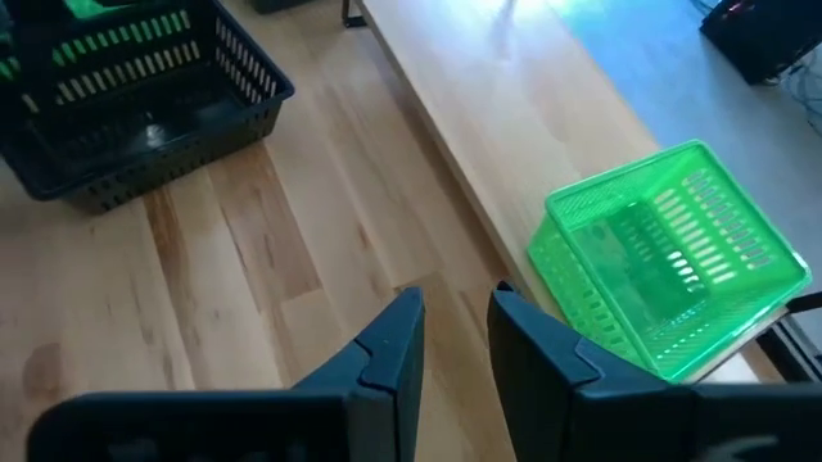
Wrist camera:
The black basket located at (149,90) relative to the end effector axis, up/down, as seen from the wrist camera, in inches?
Up 1.8in.
left or right of the gripper, the black basket located at (149,90)?
Left.
The black basket located at (149,90): how far in front of the fingers, along the direction the hand points, in inches?
9.3in.
